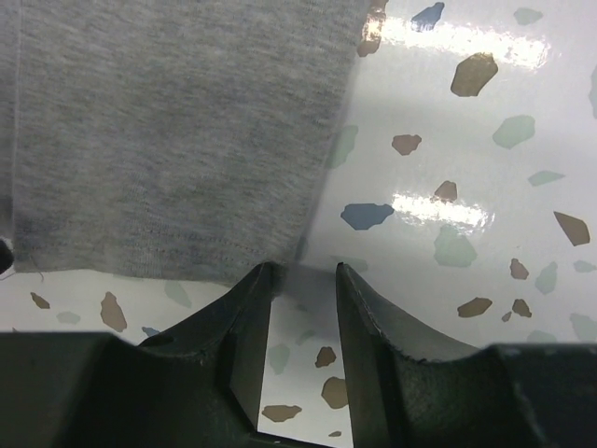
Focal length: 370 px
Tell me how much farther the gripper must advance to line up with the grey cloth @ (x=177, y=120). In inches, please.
1.4 inches
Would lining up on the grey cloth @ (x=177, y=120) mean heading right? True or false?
False
